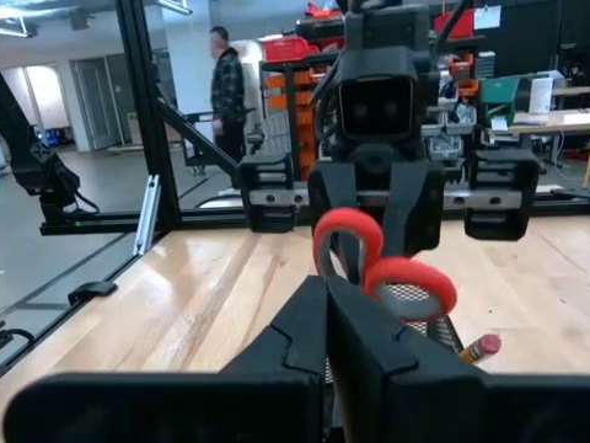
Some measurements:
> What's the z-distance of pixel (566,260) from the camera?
Looks like 500 mm.
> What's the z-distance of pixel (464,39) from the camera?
Looks like 2039 mm.
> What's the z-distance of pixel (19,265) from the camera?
Looks like 2683 mm.
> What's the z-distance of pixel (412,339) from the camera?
Looks like 68 mm.
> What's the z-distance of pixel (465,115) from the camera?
Looks like 2014 mm.
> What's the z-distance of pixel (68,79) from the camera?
Looks like 4341 mm.
